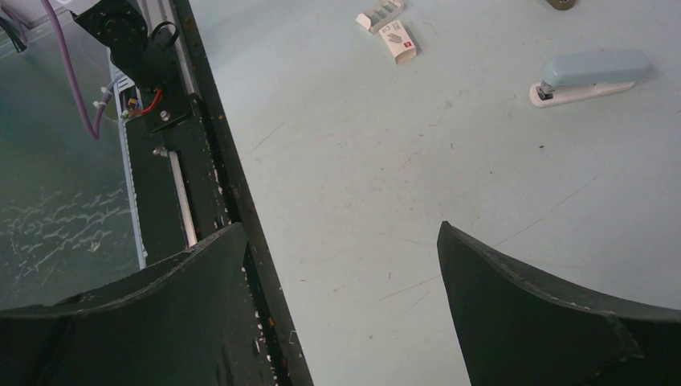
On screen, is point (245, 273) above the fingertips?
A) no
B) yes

A

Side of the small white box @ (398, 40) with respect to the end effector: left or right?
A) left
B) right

B

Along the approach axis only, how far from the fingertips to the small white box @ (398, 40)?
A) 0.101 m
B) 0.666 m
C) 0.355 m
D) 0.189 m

C

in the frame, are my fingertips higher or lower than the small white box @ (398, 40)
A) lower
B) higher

A

